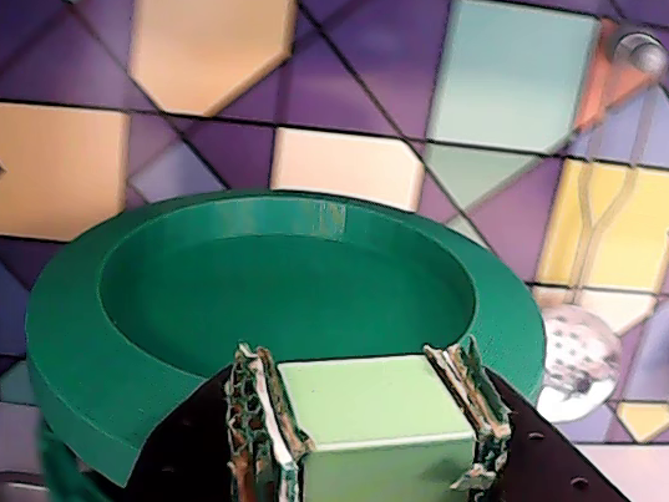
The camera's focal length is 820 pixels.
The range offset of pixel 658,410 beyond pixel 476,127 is 6.0 centimeters.
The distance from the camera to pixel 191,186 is 36.4 centimeters.
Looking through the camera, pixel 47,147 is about 35.5 centimeters away.
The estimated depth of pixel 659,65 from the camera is 35.4 centimeters.
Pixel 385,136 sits 36.1 centimeters from the camera.
